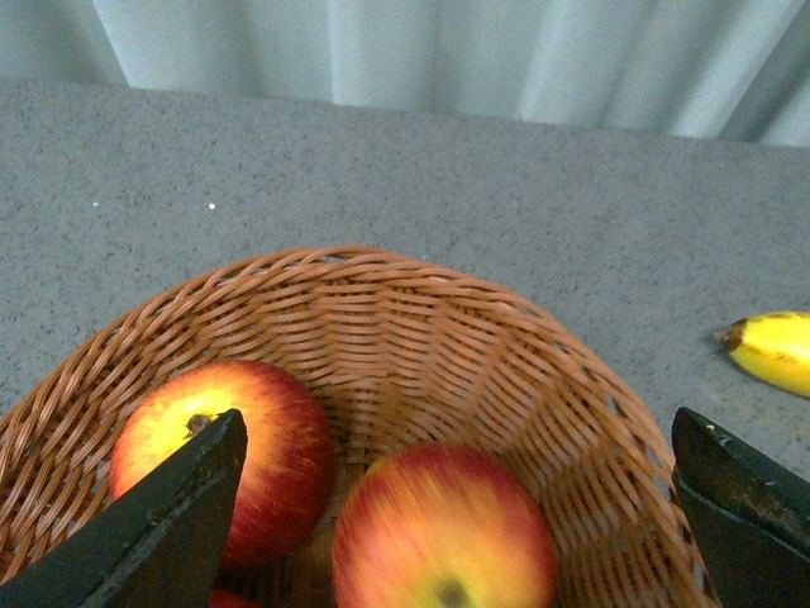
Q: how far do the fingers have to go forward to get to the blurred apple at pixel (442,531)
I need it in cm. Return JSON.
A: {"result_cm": 1.0}
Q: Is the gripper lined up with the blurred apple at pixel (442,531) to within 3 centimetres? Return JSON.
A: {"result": false}
